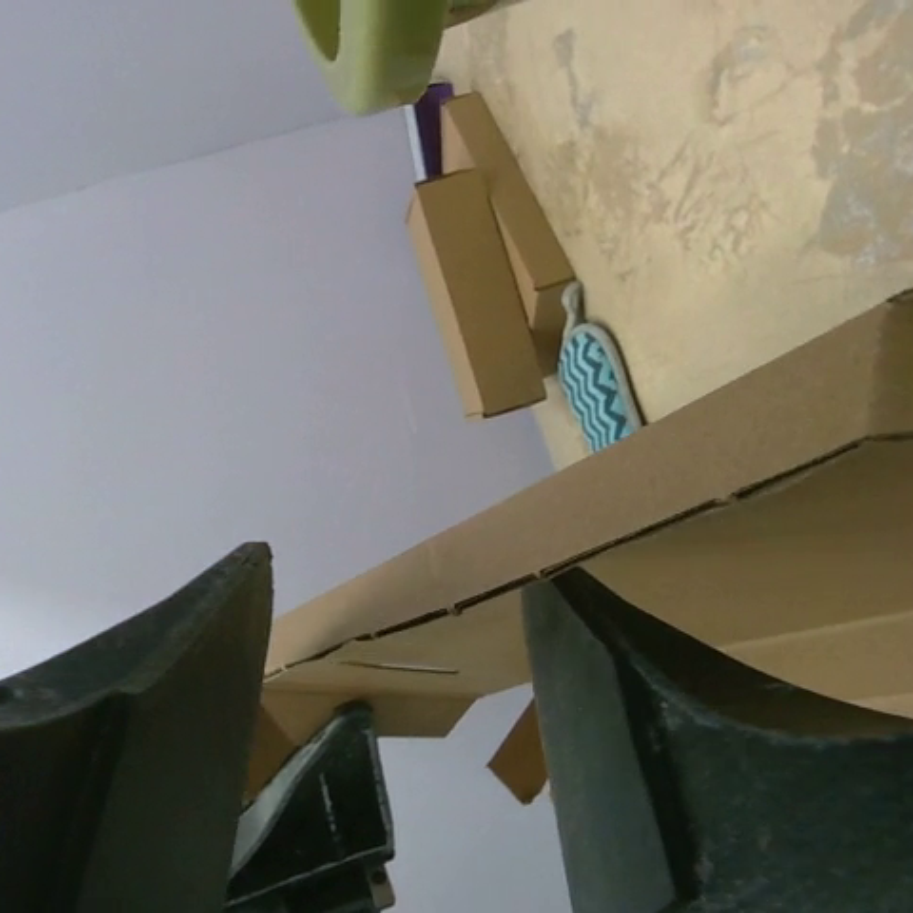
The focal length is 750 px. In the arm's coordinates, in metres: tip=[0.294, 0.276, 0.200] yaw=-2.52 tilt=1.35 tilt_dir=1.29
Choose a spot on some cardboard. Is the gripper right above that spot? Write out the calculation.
Cardboard: at (801, 518)
Going straight down, the gripper lands at: (418, 551)
Offset right in the image ≈ 0.010 m
Offset up in the image ≈ 0.025 m
Image right, in the arm's axes = (cos(yaw), sin(yaw)) = (cos(-2.52), sin(-2.52)) = (-0.813, -0.582)
Image up, in the arm's axes = (-sin(yaw), cos(yaw)) = (0.582, -0.813)
Move = offset right × image right + offset up × image up = 0.010 × (-0.813, -0.582) + 0.025 × (0.582, -0.813) = (0.006, -0.026) m
Goal = tip + move = (0.294, 0.276) + (0.006, -0.026) = (0.300, 0.250) m
Distance to move = √(0.006² + (-0.026)²) = 0.027 m
Lined up (within 0.02 m)? 0.027 ≥ 0.02, so no
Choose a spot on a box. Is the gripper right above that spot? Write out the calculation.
Box: at (451, 227)
Going straight down, the gripper lands at: (418, 551)
Offset right in the image ≈ -0.194 m (measured parallel to the ground, though from here the point appears right of the landing spot)
Offset up in the image ≈ -0.393 m (measured parallel to the ground, though from here the point appears above the landing spot)
Image right, in the arm's axes = (cos(yaw), sin(yaw)) = (cos(-2.52), sin(-2.52)) = (-0.813, -0.582)
Image up, in the arm's axes = (-sin(yaw), cos(yaw)) = (0.582, -0.813)
Move = offset right × image right + offset up × image up = -0.194 × (-0.813, -0.582) + (-0.393) × (0.582, -0.813) = (-0.071, 0.432) m
Goal = tip + move = (0.294, 0.276) + (-0.071, 0.432) = (0.223, 0.708) m
Distance to move = √((-0.071)² + 0.432²) = 0.438 m
Lined up (within 0.02 m)? 0.438 ≥ 0.02, so no
